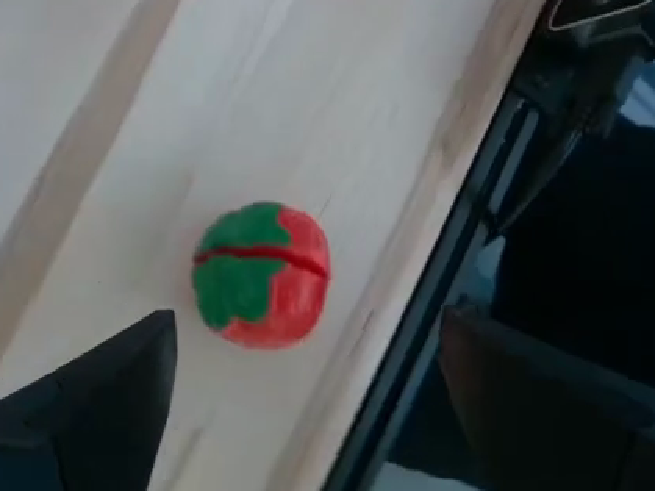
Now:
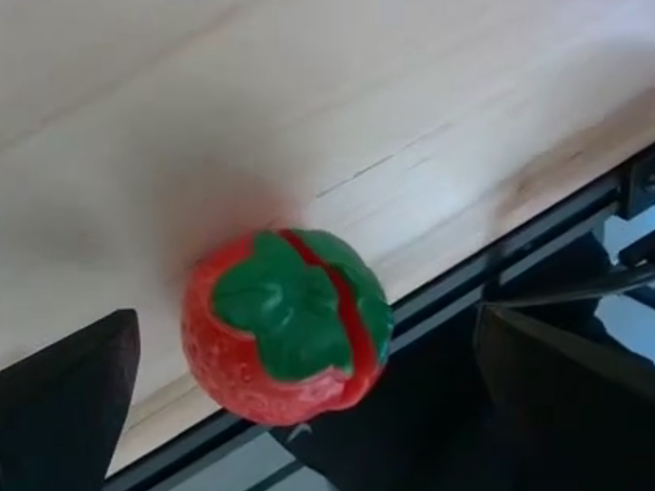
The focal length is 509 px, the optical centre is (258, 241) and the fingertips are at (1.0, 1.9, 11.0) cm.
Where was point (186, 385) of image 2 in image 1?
[321, 398]
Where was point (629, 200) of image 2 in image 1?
[538, 102]
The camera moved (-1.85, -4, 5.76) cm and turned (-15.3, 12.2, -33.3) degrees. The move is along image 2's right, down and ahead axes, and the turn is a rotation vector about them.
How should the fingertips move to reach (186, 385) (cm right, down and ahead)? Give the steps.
Match in image 1: (321, 398)
Lens distortion: small
Without the rotation = (321, 398) rotated by (15.3, -12.2, 33.3) degrees = (162, 243)
Parallax in y = 243 - 385 = -142 px
Pixels from centre = 243 - 241 = 2 px
Depth = (focal length · move down - pixels from centre · move ahead) / parallax = (509 · (-4) - 2 · 5.76) / (-142) = (-2036 - 11.52) / (-142) = -2047.52 / (-142) = 14.4 cm
Right of the camera = (x - centre x) · depth / focal length = (186 - 258) · 14.4 / 509 = -2.0 cm
Down from the camera = (y - centre y) · depth / focal length = (385 - 241) · 14.4 / 509 = 4.1 cm
Offset = (right, down, depth) - fingertips = (-2.0, 4.1, 14.4) - (1.0, 1.9, 11.0) = (-3.0, 2.2, 3.4) cm
Between the fingers? no
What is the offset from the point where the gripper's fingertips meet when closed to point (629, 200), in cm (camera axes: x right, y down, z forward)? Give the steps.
Match in image 1: (538, 102)
Lens distortion: small
Without the rotation = (538, 102) rotated by (15.3, -12.2, 33.3) degrees = (493, 121)
Parallax in x = 493 - 629 = -136 px
Pixels from centre = 493 - 258 = 235 px
Depth = (focal length · move right - pixels from centre · move ahead) / parallax = (509 · (-1.85) - 235 · 5.76) / (-136) = (-941.65 - 1353.6) / (-136) = -2295.25 / (-136) = 16.9 cm
Right of the camera ≈ 12.5 cm
Down from the camera ≈ -1.4 cm
Offset = (right, down, depth) - fingertips = (12.5, -1.4, 16.9) - (1.0, 1.9, 11.0) = (11.5, -3.3, 5.9) cm
Between the fingers? no
